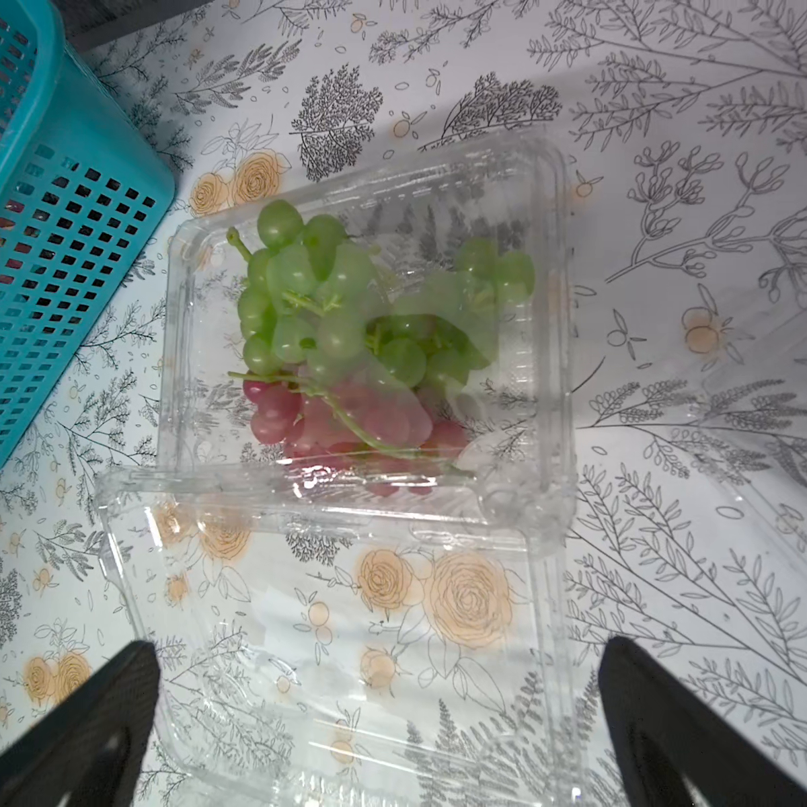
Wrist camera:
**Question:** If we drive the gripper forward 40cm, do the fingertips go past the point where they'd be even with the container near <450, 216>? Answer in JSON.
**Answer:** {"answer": true}

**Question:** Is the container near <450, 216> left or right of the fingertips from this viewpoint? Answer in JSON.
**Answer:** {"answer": "right"}

